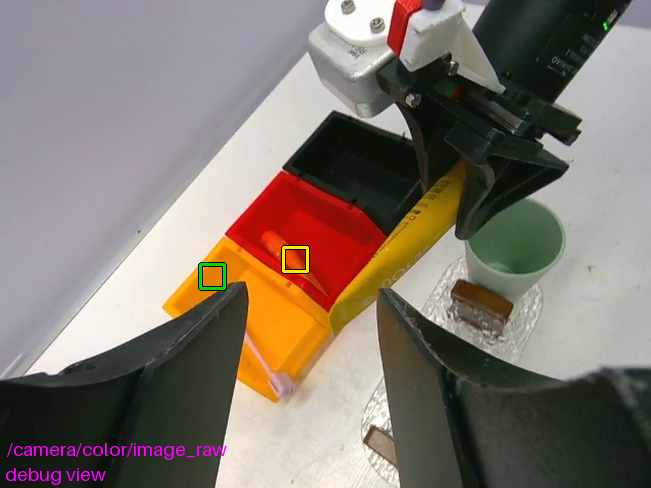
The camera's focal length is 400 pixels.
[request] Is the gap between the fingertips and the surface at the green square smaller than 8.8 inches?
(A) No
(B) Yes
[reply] A
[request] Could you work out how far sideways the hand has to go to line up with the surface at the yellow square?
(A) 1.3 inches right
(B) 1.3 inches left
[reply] B
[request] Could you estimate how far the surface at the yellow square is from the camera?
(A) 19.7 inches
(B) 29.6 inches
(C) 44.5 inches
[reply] A
